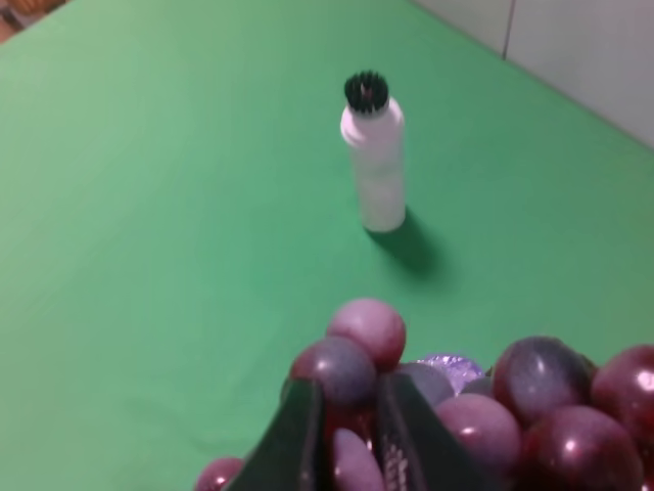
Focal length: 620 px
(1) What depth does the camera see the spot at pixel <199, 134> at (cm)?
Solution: Its depth is about 54.6 centimeters.
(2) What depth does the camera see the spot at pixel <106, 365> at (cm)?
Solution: Its depth is about 45.0 centimeters.
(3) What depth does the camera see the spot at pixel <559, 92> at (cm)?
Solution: Its depth is about 53.2 centimeters.
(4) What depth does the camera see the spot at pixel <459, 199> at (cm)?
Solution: Its depth is about 49.0 centimeters.
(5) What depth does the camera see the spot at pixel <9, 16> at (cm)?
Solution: Its depth is about 119.8 centimeters.
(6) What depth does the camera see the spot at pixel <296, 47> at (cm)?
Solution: Its depth is about 58.6 centimeters.
